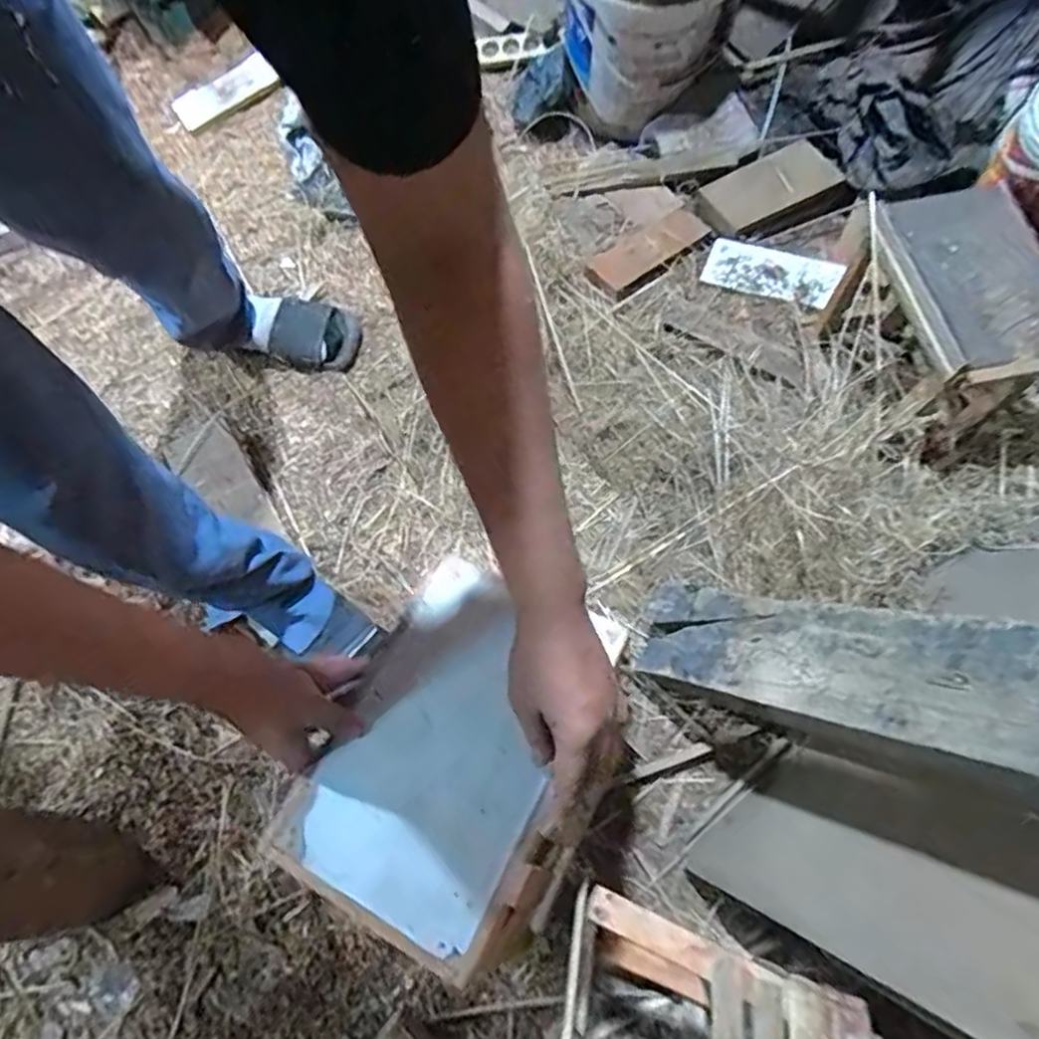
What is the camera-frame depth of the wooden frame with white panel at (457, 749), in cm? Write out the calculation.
Edges: (500, 577), (298, 879)
Real size parallel to the image plane ≈ 30.0 cm
Apparent size = √((500 - 298)² + (879 - 577)²) = 363 px
Focal length ≈ 680 px
Distance from the camera = focal length × real size / apparent size = 680 × 30.0 / 363 = 56.2 cm
